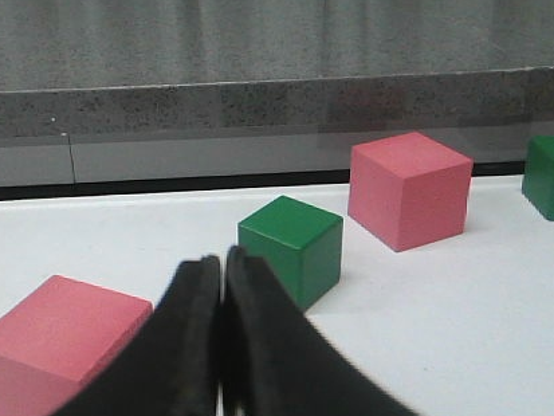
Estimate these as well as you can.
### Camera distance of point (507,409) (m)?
0.354 m

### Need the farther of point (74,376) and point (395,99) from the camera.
point (395,99)

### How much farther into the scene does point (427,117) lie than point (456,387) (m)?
0.178 m

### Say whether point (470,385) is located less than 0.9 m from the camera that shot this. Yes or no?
yes

